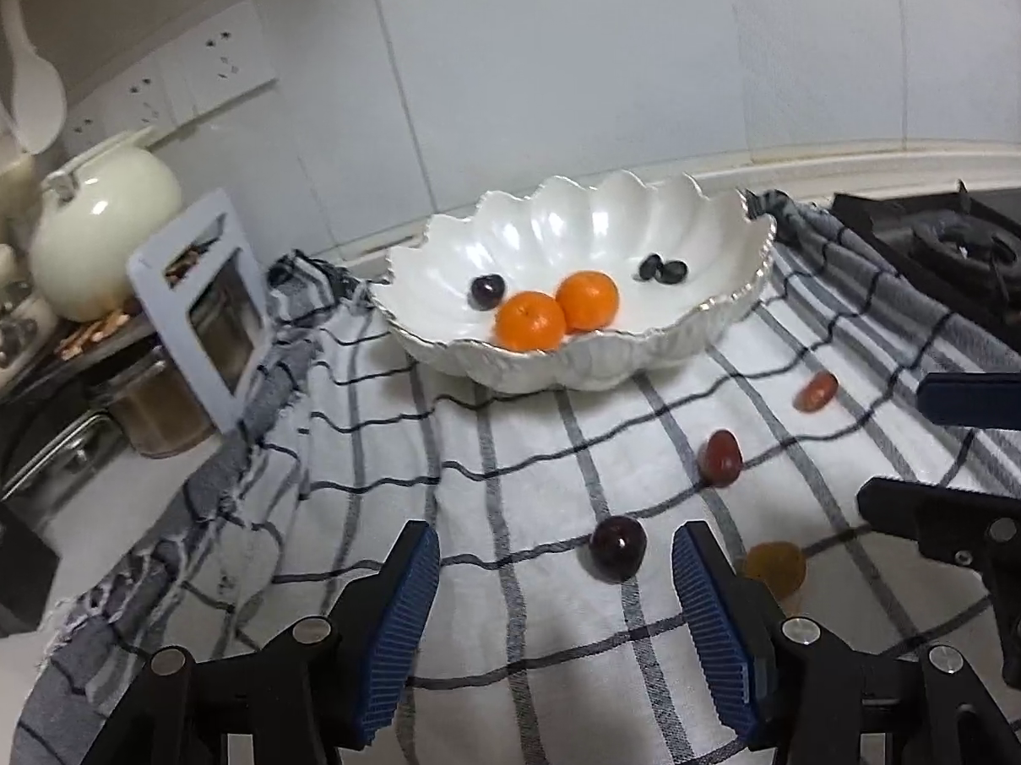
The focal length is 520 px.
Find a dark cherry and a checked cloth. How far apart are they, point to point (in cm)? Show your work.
Dark cherry: pixel (618, 545), depth ≈ 21.1 cm
Checked cloth: pixel (528, 678), depth ≈ 19.0 cm
Offset across the image ≈ 6.5 cm
Depth offset = 21.1 - 19.0 = 2.1 cm
Total distance = √(offset across the image² + depth offset²) = √(6.5² + 2.1²) = 6.8 cm
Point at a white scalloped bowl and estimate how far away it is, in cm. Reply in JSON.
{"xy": [587, 230], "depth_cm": 45.8}
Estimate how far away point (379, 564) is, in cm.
24.5
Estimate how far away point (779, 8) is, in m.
0.389
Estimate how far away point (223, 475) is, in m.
0.300
